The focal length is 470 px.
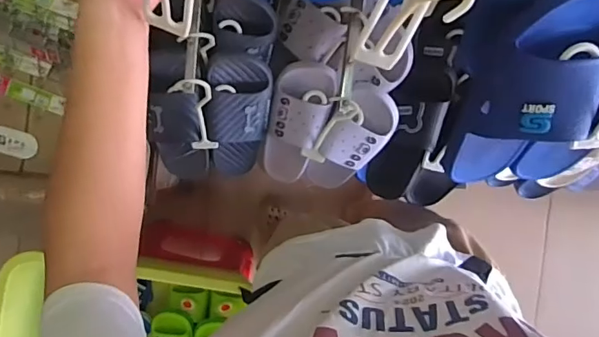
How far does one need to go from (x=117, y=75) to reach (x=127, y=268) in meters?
0.181

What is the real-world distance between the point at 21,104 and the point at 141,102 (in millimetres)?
494

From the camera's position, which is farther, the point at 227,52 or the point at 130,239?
the point at 227,52

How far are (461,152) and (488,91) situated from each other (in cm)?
10.0

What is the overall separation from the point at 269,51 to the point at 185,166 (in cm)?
25.2

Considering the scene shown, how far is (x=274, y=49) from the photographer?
30.04 inches

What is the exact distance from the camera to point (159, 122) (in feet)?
2.339

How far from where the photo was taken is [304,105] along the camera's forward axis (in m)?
0.737

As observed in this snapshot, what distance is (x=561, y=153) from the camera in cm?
57.9

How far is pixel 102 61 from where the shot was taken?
0.406 m

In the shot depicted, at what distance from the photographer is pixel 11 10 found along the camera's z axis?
2.528 ft

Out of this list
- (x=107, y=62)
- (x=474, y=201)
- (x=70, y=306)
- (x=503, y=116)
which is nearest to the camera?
(x=70, y=306)

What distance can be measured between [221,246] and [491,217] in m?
1.068

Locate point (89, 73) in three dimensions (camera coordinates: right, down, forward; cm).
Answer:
(-18.3, -8.2, 40.1)

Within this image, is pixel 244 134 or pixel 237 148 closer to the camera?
pixel 244 134

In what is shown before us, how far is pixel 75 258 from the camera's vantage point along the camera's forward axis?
0.405m

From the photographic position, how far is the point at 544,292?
171.6 cm

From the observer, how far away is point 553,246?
5.615ft

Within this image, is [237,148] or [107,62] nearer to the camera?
[107,62]

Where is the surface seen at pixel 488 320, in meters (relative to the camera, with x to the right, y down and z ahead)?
(0.154, 0.125, 0.387)

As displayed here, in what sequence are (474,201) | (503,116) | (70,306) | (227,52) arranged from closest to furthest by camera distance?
(70,306) → (503,116) → (227,52) → (474,201)

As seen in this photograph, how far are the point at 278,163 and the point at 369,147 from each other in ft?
0.603

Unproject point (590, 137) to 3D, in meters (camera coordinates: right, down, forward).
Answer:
(0.273, -0.029, 0.462)
